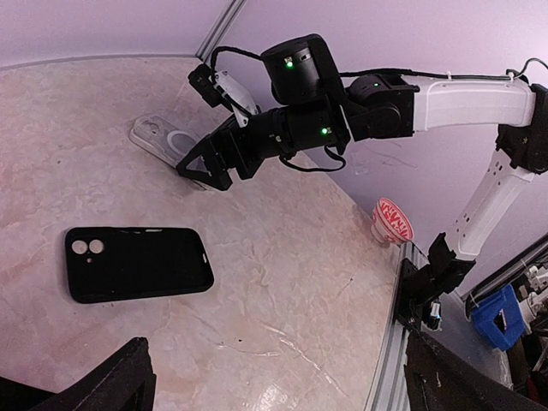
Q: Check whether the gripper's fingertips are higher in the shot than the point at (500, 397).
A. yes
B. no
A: A. yes
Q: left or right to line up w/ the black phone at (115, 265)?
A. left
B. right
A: A. left
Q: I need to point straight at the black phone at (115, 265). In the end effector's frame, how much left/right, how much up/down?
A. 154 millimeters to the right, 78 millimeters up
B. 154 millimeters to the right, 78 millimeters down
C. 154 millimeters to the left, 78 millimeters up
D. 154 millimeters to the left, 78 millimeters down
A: D. 154 millimeters to the left, 78 millimeters down
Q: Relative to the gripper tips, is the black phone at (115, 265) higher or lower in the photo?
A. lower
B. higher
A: B. higher
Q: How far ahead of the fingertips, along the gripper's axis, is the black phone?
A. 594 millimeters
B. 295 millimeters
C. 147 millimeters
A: C. 147 millimeters
